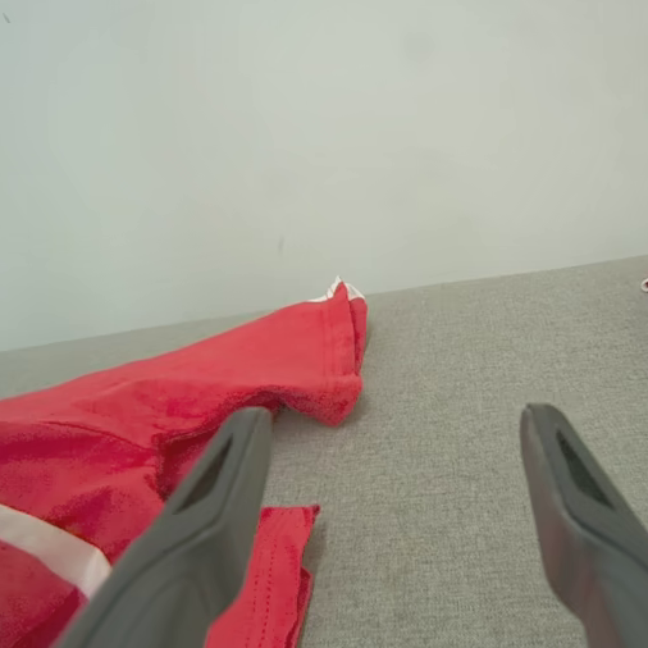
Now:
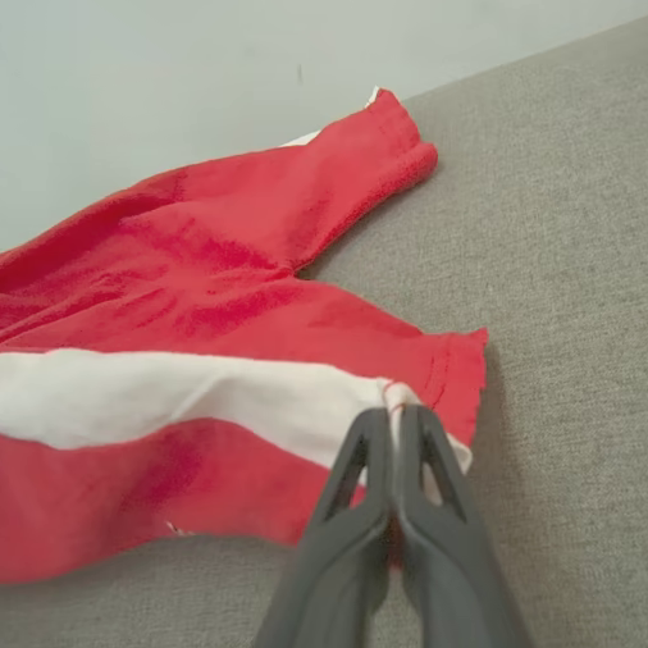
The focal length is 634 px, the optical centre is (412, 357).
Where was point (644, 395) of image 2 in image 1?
out of view
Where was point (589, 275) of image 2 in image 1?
hidden
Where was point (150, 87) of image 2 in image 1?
[131, 231]
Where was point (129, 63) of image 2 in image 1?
[116, 206]
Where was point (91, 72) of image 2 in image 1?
[75, 207]
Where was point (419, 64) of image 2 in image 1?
[393, 258]
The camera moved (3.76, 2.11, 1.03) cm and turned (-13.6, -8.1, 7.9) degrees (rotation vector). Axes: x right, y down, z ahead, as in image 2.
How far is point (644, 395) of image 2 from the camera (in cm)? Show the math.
Match in image 1: out of view, so can't triangulate
Estimated depth ≈ 18.3 cm
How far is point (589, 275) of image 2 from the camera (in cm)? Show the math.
Match in image 1: hidden, so can't triangulate
Estimated depth ≈ 22.0 cm
